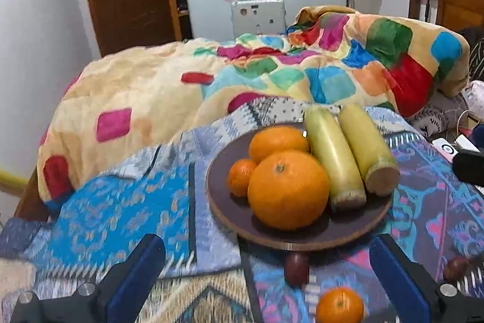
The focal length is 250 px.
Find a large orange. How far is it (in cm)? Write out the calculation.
Location: (288, 184)
Endpoints: (277, 228), (300, 151)
Apparent span = √((300 − 277)² + (228 − 151)²) = 80 px
Actual span ≈ 6.4 cm
Distance = focal length × actual span ÷ apparent span = 250 × 6.4 ÷ 80 = 20.0 cm
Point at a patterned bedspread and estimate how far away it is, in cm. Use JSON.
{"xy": [220, 282], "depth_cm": 18.9}
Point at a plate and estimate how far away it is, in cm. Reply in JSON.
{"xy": [332, 230], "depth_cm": 20.7}
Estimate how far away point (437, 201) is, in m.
0.23
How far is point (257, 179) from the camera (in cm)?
20.0
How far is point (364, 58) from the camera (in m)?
0.64
